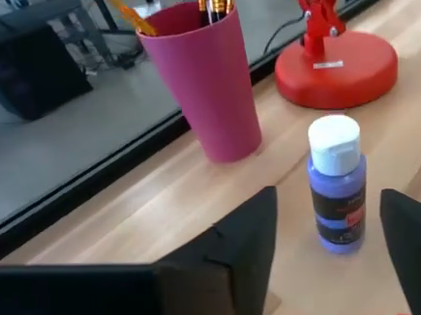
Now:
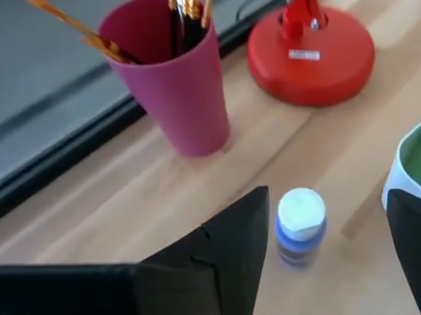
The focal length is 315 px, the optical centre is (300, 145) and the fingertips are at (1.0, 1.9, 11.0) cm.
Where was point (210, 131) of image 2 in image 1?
[242, 134]
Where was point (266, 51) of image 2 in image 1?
[292, 67]
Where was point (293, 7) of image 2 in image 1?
[311, 21]
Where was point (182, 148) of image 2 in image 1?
[214, 150]
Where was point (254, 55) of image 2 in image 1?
[280, 72]
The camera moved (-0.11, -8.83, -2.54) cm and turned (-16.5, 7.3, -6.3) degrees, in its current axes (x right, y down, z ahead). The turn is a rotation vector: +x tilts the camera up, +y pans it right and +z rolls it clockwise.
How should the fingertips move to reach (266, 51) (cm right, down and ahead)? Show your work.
Match in image 1: (292, 67)
Lens distortion: small
Corrected for the turn = (292, 67) rotated by (16.5, -7.3, 6.3) degrees = (263, -44)
Parallax in y = -44 - 51 = -95 px
Pixels from centre = -44 - 145 = -189 px
Depth = (focal length * move down - pixels from centre * move ahead) / parallax = (315 * (-8.83) - (-189) * (-2.54)) / (-95) = (-2781.45 - 480.06) / (-95) = -3261.51 / (-95) = 34.3 cm
Right of the camera = (x - centre x) * depth / focal length = (266 - 300) * 34.3 / 315 = -3.7 cm
Down from the camera = (y - centre y) * depth / focal length = (51 - 145) * 34.3 / 315 = -10.2 cm
From the fingertips = (right, down, depth) - fingertips = (-3.7, -10.2, 34.3) - (1.0, 1.9, 11.0) = (-4.7, -12.1, 23.3) cm
Between the fingers? no
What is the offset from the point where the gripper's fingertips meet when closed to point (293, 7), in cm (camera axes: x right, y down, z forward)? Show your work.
Match in image 1: (311, 21)
Lens distortion: small
Corrected for the turn = (311, 21) rotated by (16.5, -7.3, 6.3) degrees = (291, -101)
Parallax in y = -101 - 7 = -108 px
Pixels from centre = -101 - 145 = -246 px
Depth = (focal length * move down - pixels from centre * move ahead) / parallax = (315 * (-8.83) - (-246) * (-2.54)) / (-108) = (-2781.45 - 624.84) / (-108) = -3406.29 / (-108) = 31.5 cm
Right of the camera ≈ -0.7 cm
Down from the camera ≈ -14.0 cm
From the fingertips = (right, down, depth) - fingertips = (-0.7, -14.0, 31.5) - (1.0, 1.9, 11.0) = (-1.7, -15.9, 20.5) cm
Between the fingers? no
